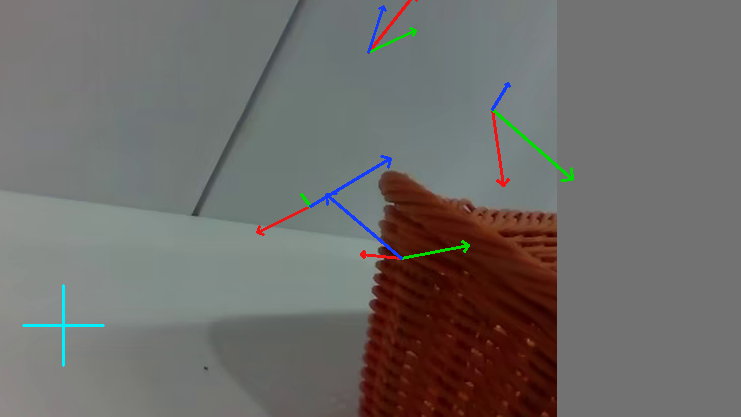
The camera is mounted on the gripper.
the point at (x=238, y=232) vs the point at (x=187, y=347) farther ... point at (x=238, y=232)
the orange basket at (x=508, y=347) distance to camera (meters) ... 0.241
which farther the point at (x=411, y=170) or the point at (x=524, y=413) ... point at (x=411, y=170)
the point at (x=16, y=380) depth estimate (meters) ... 0.244
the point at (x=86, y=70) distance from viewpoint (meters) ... 0.353
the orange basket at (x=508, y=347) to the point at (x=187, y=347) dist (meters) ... 0.123
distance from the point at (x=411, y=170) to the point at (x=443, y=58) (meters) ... 0.081
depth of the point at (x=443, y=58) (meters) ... 0.488
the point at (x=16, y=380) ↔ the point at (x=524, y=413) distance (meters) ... 0.147
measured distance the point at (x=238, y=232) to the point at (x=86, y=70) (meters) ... 0.142
